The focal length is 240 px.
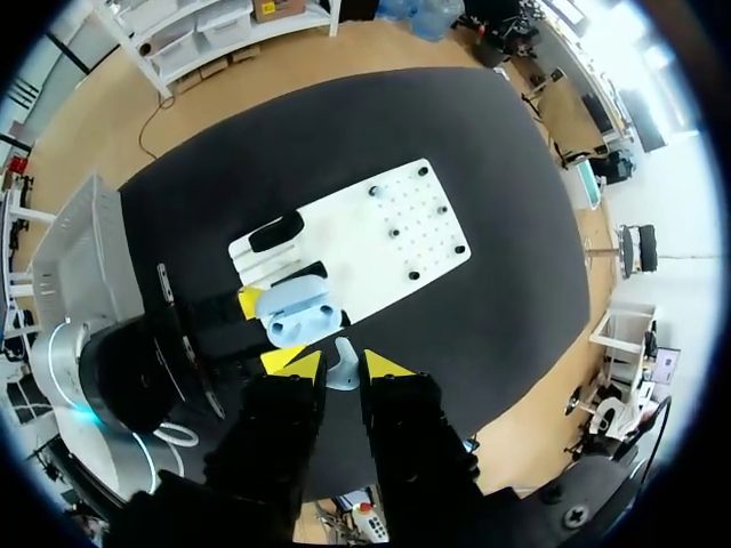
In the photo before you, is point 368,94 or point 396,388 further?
point 368,94

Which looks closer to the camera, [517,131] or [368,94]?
[368,94]

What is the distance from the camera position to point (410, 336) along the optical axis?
31.6 centimetres

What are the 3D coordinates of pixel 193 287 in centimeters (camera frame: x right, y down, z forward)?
(-21.4, 2.8, 27.8)

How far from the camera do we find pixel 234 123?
28.4cm

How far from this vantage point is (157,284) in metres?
0.268

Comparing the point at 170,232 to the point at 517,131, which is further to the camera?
the point at 517,131

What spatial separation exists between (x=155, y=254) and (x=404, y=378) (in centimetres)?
36.2

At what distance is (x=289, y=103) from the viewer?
29.5 cm

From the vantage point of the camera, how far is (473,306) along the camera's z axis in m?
0.329

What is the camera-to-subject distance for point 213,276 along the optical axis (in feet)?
0.926

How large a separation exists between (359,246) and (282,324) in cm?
17.2

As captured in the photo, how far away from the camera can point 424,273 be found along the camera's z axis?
0.311 meters

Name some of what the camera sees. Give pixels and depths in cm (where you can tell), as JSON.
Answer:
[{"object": "small pale earbud", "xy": [343, 373]}, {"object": "case", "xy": [294, 313], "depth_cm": 14.9}]

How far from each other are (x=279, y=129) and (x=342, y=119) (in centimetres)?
9.2

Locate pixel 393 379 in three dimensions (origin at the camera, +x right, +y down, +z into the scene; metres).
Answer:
(0.016, 0.043, 0.083)

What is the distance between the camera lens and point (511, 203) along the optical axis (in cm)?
34.1

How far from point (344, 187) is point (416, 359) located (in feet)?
0.841
